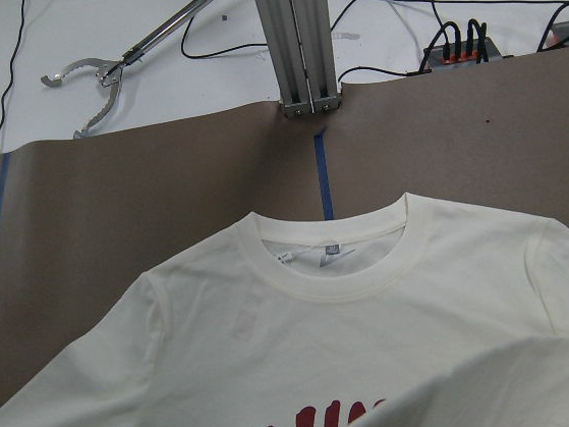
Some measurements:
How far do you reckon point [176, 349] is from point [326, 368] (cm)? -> 15.0 cm
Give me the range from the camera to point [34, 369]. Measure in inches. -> 19.2 in
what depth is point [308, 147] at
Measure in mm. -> 537 mm
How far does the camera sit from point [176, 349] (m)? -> 0.468 m
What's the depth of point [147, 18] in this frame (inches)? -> 32.3 in
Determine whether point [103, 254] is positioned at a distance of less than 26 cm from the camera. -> no
